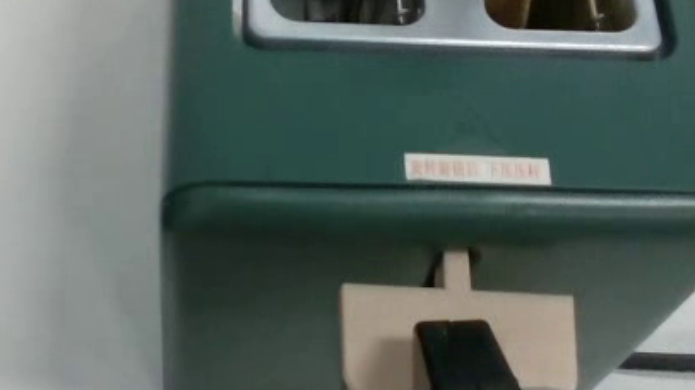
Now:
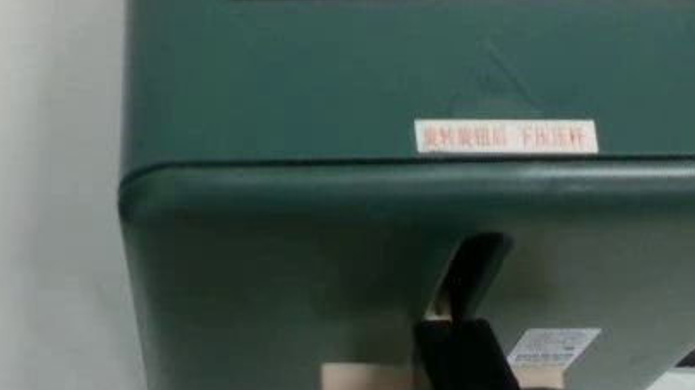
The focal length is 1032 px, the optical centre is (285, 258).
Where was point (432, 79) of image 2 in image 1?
[419, 121]
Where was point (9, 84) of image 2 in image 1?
[39, 101]
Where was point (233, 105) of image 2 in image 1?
[258, 137]
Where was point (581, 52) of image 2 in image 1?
[541, 102]
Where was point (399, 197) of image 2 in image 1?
[390, 216]
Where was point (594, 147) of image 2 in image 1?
[548, 181]
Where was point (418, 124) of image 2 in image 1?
[407, 156]
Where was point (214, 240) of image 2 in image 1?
[238, 246]
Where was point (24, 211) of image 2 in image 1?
[52, 215]
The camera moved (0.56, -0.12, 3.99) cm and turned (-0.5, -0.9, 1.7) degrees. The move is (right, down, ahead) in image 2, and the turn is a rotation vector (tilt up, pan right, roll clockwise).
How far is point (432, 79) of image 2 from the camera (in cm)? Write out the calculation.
Same point in image 1: (419, 121)
Lens distortion: small
Corrected for the turn = (419, 121) rotated by (0.5, 0.9, -1.7) degrees = (431, 107)
Shift in y = 107 - 79 = 28 px
Pixels from centre = 107 - 258 = -151 px
Depth = (focal length * move down - pixels from centre * move ahead) / shift = (1032 * (-0.12) - (-151) * 3.99) / 28 = (-123.84 - (-602.49)) / 28 = 478.65 / 28 = 17.1 cm
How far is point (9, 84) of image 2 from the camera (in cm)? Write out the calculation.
Same point in image 1: (39, 101)
Lens distortion: small
Corrected for the turn = (39, 101) rotated by (0.5, 0.9, -1.7) degrees = (51, 99)
Shift in x = 51 - 9 = 42 px
Pixels from centre = 51 - 285 = -234 px
Depth = (focal length * move right - pixels from centre * move ahead) / shift = (1032 * 0.56 - (-234) * 3.99) / 42 = (577.92 - (-933.66)) / 42 = 1511.58 / 42 = 36.0 cm
